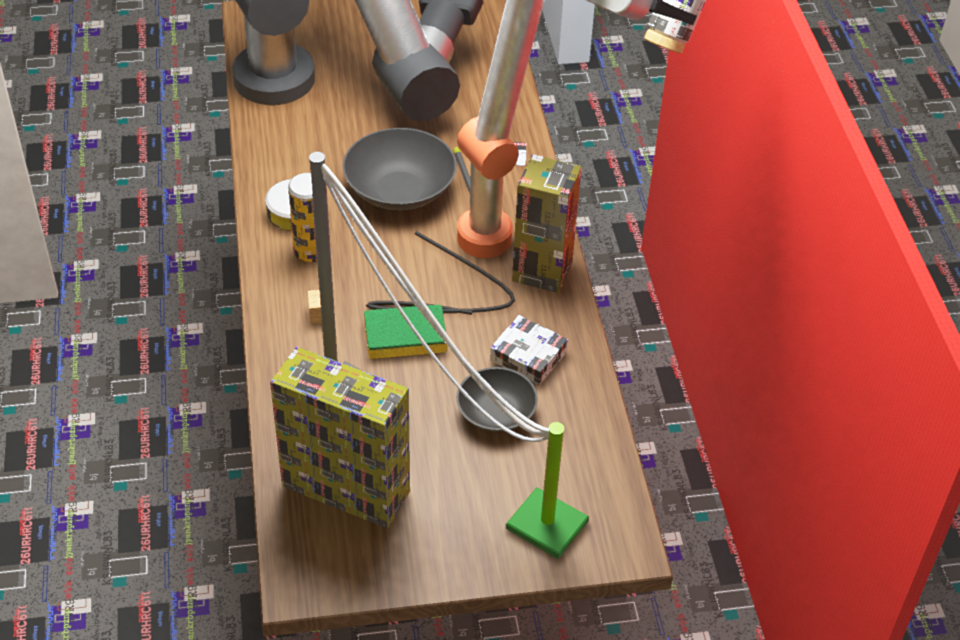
For a two-finger grasp, how wide is the box seen at 545,223?
about 0.09 m
Give an estimate of the distance between the box seen at 545,223 and the pencil seen at 462,167.
about 0.30 m
